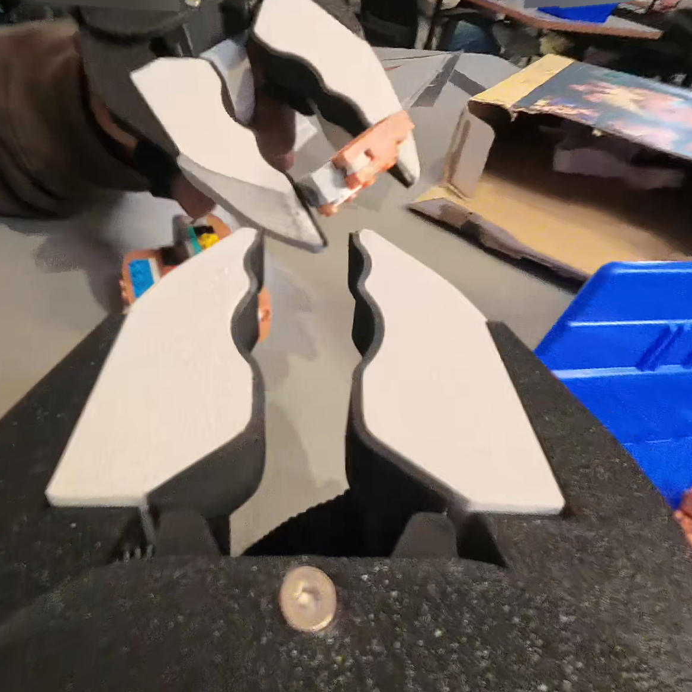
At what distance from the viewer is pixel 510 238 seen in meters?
0.334

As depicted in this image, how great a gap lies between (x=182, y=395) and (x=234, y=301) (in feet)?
0.084

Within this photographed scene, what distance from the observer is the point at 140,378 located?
3.12 inches

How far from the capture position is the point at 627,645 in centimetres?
5.9

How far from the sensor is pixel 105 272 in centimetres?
26.8

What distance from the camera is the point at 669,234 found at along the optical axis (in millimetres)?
415

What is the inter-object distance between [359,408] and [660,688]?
4.3cm

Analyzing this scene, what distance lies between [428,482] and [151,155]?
156 mm

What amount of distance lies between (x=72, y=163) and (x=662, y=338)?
30.6 centimetres

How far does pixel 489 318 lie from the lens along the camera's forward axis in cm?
30.5

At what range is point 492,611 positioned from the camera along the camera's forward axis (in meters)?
0.056

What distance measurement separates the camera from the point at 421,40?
82.55 inches

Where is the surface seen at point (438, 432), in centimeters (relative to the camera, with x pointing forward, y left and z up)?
(7.7, -1.4, -1.2)

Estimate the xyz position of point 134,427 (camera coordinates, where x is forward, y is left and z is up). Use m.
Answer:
(0.072, 0.032, -0.011)

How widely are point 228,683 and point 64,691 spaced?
0.048 feet

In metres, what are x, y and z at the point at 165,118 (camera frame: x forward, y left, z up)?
(0.147, 0.062, 0.078)

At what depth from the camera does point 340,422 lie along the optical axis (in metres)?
0.232
